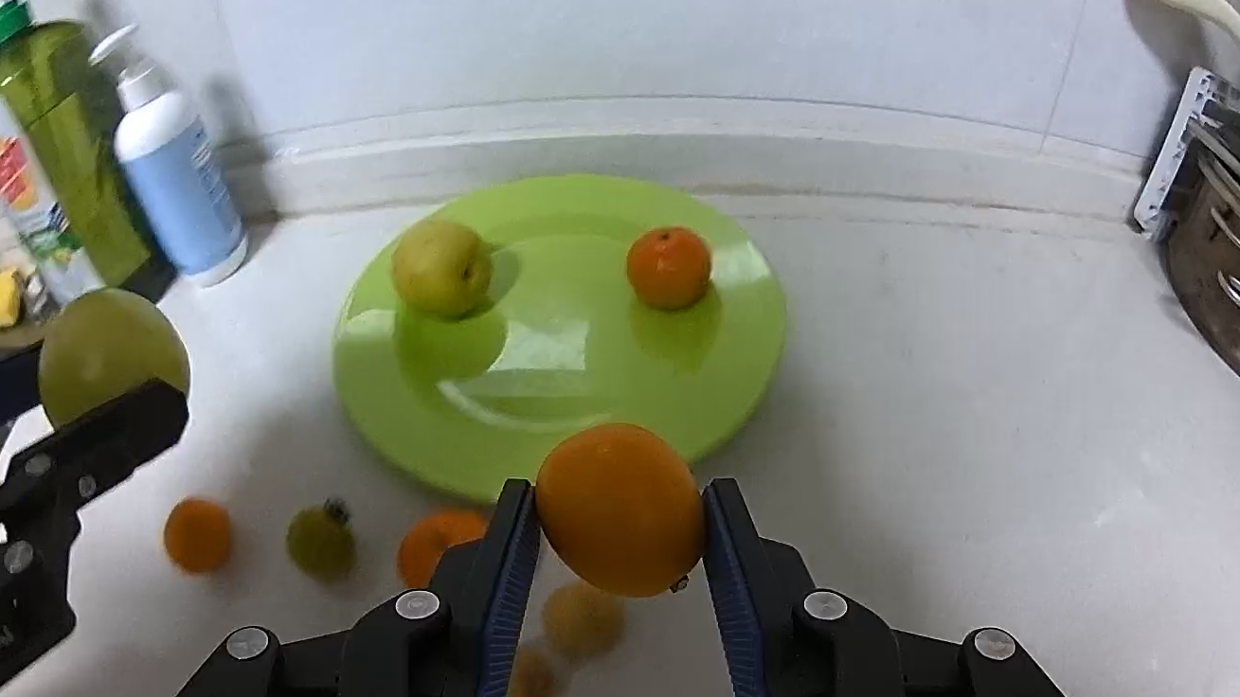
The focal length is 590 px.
Could you tell me the width of the small orange fruit near x=619, y=500? Measure in millimeters.
31
The small orange fruit near x=619, y=500 or the green plate, which one's closer?
small orange fruit
Could you estimate how far the yellow-green fruit near x=118, y=359 is from the camera? Measure in millimeters.
104
